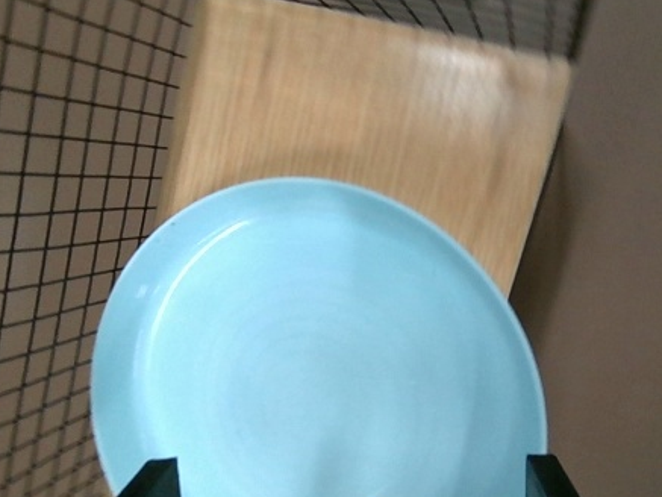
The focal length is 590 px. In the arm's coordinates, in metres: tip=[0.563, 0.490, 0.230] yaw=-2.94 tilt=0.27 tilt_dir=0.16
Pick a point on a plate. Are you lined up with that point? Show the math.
Plate: pixel (305, 344)
Going straight down, the gripper lands at: (406, 390)
Offset right in the picture ≈ -0.042 m
Offset up in the picture ≈ 0.015 m
Picture right, in the arm's axes = (cos(yaw), sin(yaw)) = (cos(-2.94), sin(-2.94)) = (-0.980, -0.200)
Picture up, in the arm's axes = (-sin(yaw), cos(yaw)) = (0.200, -0.980)
Move = offset right × picture right + offset up × picture up = -0.042 × (-0.980, -0.200) + 0.015 × (0.200, -0.980) = (0.044, -0.006) m
New position = tip + move = (0.563, 0.490) + (0.044, -0.006) = (0.607, 0.484) m
Distance to move = √(0.044² + (-0.006)²) = 0.044 m
Lined up (within 0.02 m)? 0.044 ≥ 0.02, so no
